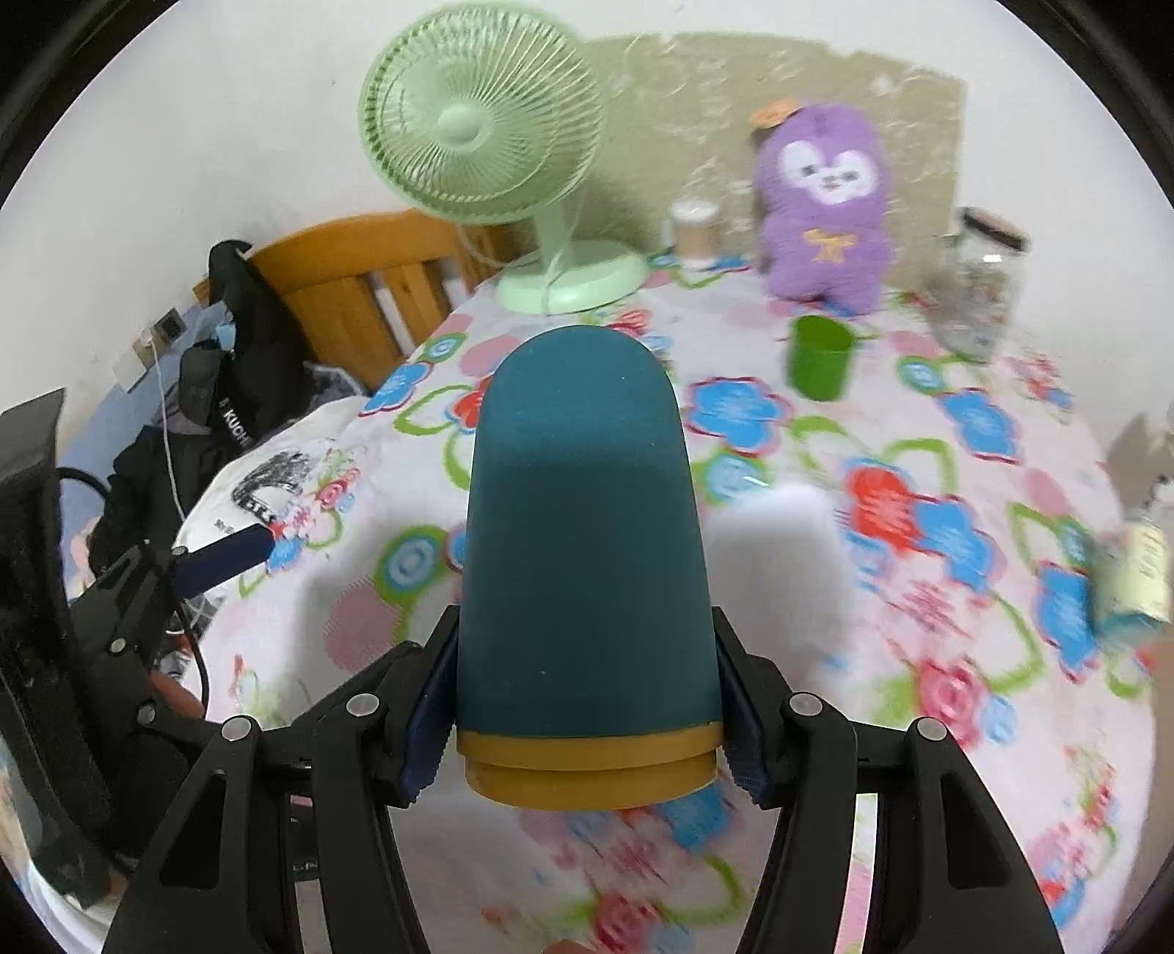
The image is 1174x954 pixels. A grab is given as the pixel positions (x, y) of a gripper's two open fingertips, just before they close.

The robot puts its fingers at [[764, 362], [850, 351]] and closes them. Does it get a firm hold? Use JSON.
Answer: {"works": true}

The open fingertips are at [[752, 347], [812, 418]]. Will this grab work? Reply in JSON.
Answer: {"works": false, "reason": "slips"}

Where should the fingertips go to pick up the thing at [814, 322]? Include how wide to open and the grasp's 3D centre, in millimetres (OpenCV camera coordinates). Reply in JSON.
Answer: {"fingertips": [[773, 354], [861, 379]], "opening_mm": 72, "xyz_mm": [174, -100, 296]}

